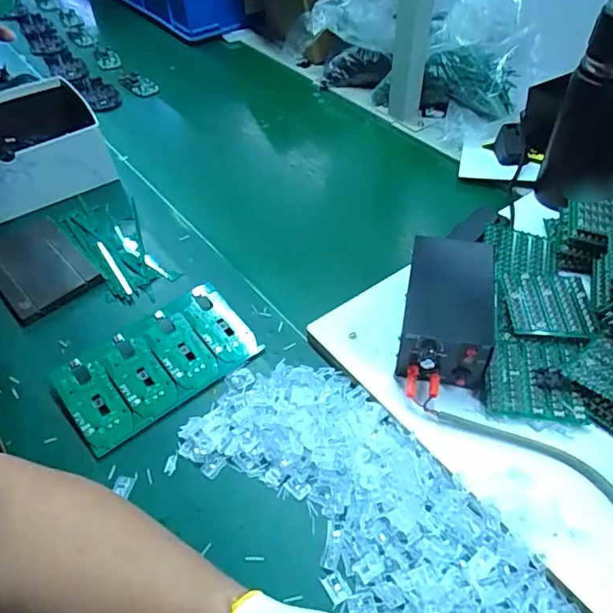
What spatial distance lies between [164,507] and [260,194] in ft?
2.55

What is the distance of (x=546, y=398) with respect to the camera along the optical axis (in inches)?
18.82

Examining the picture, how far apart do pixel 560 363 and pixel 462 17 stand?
2.435 ft

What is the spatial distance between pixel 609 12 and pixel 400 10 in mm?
345

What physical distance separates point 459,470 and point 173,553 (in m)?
0.24

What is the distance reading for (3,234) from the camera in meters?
0.66

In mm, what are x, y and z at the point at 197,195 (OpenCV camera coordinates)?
(-223, -227, 1082)

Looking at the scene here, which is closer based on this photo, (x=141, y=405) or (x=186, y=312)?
(x=141, y=405)

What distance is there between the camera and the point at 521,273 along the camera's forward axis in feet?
1.87

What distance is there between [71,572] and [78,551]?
0.043 ft

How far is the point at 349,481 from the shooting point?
0.44 meters

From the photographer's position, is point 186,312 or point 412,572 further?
point 186,312

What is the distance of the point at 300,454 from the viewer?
1.510 ft

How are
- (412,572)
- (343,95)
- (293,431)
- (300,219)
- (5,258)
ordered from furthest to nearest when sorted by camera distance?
(300,219) > (343,95) > (5,258) > (293,431) > (412,572)

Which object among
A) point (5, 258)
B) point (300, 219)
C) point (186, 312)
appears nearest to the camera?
point (186, 312)

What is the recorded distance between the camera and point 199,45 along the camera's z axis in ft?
3.73

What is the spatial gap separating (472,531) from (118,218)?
553 millimetres

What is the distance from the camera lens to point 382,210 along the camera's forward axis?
1057 mm

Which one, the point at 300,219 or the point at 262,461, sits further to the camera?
the point at 300,219

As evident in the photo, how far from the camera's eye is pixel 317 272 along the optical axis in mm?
1223

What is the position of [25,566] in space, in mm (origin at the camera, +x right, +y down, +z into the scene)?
(-186, 172, 350)

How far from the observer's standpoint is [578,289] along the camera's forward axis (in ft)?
1.83

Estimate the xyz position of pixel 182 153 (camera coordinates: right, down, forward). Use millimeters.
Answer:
(-240, -296, 1022)
